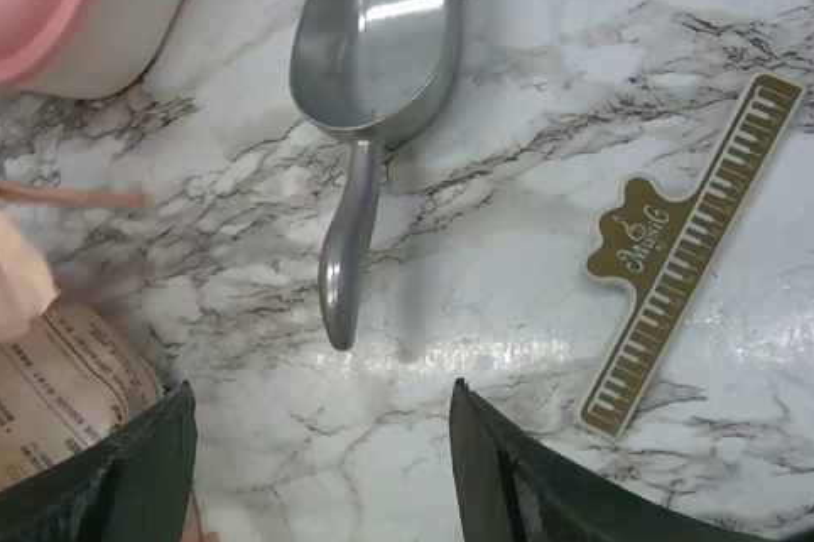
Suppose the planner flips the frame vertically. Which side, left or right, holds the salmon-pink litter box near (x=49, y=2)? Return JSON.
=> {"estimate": "left"}
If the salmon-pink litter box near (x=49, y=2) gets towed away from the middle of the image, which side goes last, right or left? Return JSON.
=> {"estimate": "right"}
